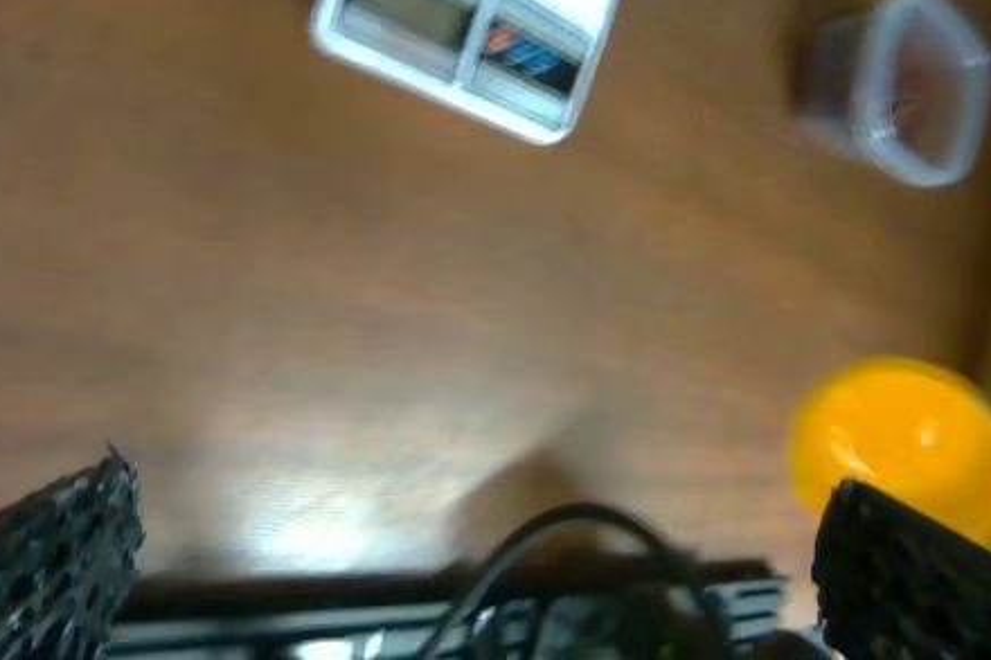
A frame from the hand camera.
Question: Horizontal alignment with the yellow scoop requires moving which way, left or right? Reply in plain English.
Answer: The yellow scoop? right.

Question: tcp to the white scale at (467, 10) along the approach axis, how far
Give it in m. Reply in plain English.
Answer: About 0.298 m along the axis.

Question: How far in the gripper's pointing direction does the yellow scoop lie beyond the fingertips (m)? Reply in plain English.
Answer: 0.123 m.

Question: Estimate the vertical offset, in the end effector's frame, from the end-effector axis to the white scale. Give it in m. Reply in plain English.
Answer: Estimate: 0.023 m up.

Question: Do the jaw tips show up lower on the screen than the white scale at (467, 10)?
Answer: Yes.

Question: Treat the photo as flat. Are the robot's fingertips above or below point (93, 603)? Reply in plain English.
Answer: The robot's fingertips appear above point (93, 603) in the photo.

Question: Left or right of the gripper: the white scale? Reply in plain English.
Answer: It's left for the white scale.

